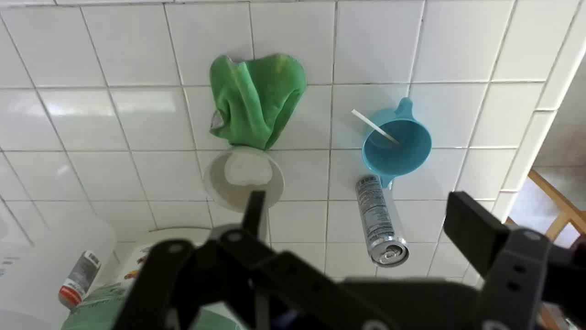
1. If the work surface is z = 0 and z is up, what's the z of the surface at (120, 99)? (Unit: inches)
0.0 in
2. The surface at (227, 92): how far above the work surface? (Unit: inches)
0.7 in
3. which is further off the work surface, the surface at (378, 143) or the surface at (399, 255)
the surface at (399, 255)
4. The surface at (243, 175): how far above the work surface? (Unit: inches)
0.7 in
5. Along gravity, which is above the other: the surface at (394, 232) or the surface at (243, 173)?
the surface at (394, 232)
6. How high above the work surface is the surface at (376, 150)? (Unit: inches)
1.2 in
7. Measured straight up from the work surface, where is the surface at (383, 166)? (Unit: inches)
2.2 in
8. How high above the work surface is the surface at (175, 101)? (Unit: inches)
0.0 in
